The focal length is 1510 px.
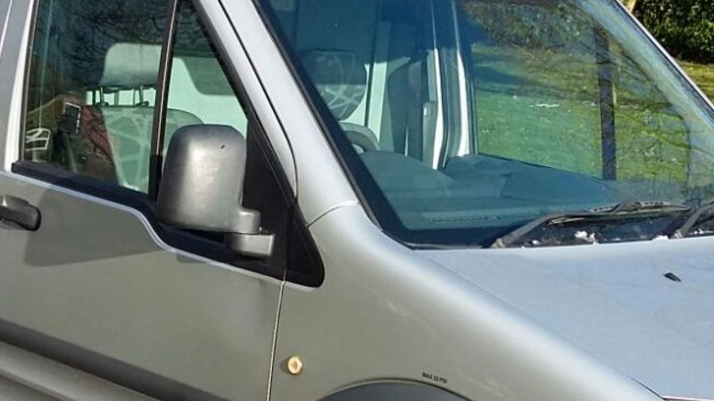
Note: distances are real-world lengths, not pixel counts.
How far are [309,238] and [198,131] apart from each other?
348 mm

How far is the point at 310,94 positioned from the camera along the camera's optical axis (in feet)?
12.0

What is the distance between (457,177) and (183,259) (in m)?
0.72

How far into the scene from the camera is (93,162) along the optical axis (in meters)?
4.08

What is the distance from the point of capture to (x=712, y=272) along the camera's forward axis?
138 inches

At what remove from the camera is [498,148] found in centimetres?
418

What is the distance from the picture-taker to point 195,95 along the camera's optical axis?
385cm

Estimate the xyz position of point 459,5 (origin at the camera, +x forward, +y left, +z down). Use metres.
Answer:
(4.29, -0.29, -0.55)

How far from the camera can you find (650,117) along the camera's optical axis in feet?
14.4

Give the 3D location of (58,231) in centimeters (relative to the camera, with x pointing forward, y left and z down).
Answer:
(406, 80, 8)

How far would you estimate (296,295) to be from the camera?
3.50m

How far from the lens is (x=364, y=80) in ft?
12.8

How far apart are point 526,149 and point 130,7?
114cm

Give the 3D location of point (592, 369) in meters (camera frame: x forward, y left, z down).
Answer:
(2.98, -0.47, 0.33)

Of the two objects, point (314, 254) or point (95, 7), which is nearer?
point (314, 254)

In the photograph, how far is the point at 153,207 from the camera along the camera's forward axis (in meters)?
3.76

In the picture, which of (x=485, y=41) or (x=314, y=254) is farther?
(x=485, y=41)

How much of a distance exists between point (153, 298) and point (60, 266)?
0.40 meters

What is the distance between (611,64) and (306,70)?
1188 millimetres

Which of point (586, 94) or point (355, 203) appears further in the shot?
point (586, 94)

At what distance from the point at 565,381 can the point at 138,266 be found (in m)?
1.30
